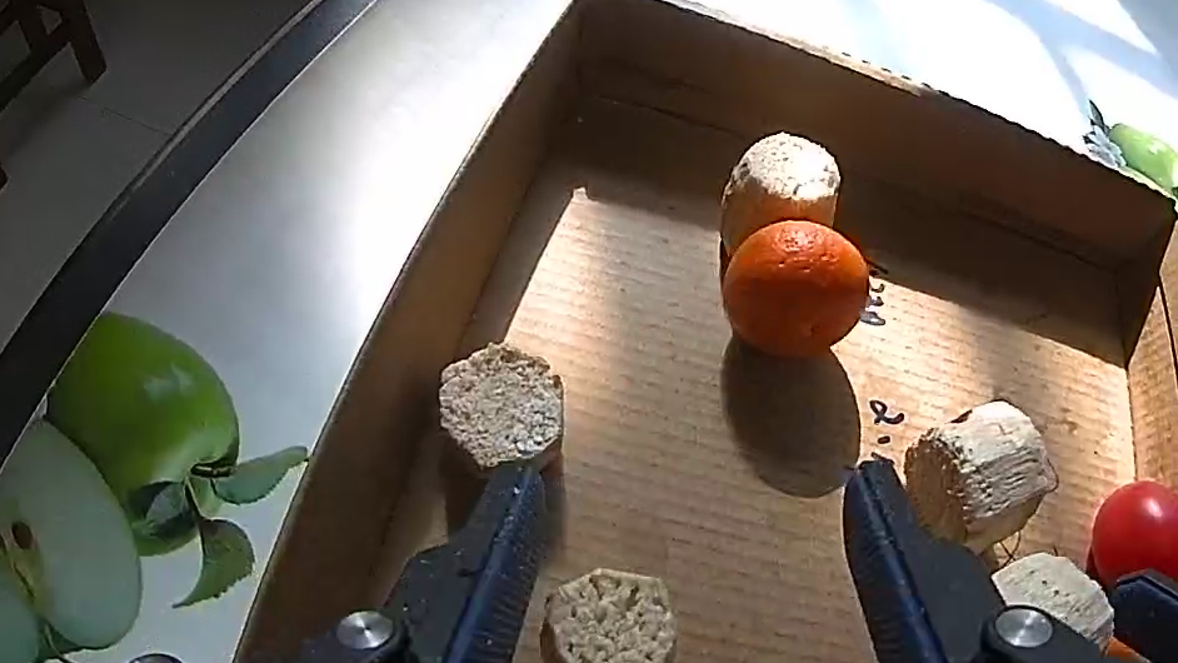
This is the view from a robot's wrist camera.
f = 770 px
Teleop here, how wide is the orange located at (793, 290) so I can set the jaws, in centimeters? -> 3.2 cm
